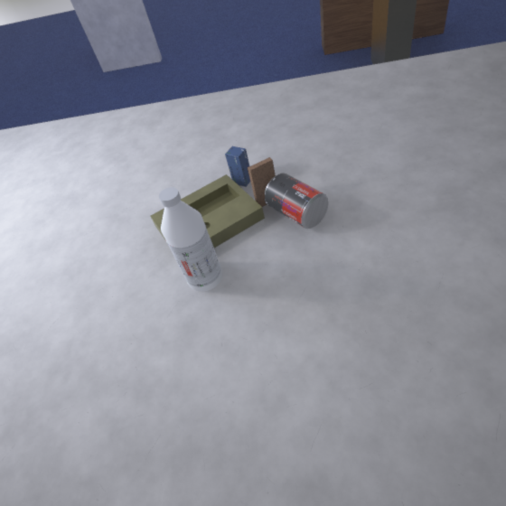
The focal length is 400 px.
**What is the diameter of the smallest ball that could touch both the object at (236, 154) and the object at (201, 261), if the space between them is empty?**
About 219 millimetres

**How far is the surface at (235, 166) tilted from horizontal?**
About 90°

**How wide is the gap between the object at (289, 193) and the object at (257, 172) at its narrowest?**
About 8 millimetres

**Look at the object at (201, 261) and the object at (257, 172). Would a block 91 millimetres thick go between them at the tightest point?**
Yes

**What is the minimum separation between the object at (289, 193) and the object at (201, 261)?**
About 156 millimetres

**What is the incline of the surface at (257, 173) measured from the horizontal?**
About 89°

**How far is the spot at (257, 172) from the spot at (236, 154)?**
About 90 millimetres

